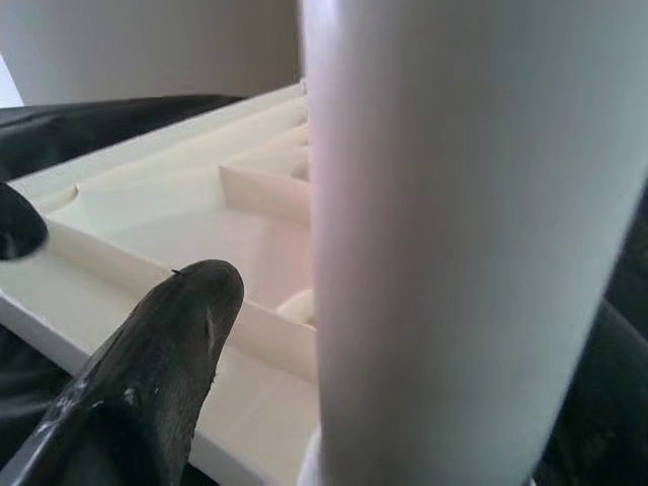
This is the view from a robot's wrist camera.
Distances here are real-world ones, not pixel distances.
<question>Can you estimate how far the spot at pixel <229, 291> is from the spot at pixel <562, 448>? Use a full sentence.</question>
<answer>Taking depth into account, the spot at pixel <562, 448> and the spot at pixel <229, 291> are 65 mm apart.</answer>
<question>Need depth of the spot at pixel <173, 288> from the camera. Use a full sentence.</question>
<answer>The spot at pixel <173, 288> is at a depth of 76 mm.</answer>
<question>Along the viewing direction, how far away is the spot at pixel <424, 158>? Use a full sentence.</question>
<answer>Measured from the camera, the spot at pixel <424, 158> is 56 mm away.</answer>
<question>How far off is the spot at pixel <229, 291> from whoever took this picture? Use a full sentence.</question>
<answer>The range from the camera to the spot at pixel <229, 291> is 86 mm.</answer>
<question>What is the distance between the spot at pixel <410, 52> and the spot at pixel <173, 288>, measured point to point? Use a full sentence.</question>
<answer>The Euclidean distance from the spot at pixel <410, 52> to the spot at pixel <173, 288> measures 57 mm.</answer>
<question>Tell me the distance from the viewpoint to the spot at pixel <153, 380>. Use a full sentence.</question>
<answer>Relative to the camera, the spot at pixel <153, 380> sits at a depth of 60 mm.</answer>
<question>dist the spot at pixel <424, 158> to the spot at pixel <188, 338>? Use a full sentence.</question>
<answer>The spot at pixel <424, 158> and the spot at pixel <188, 338> are 49 mm apart.</answer>
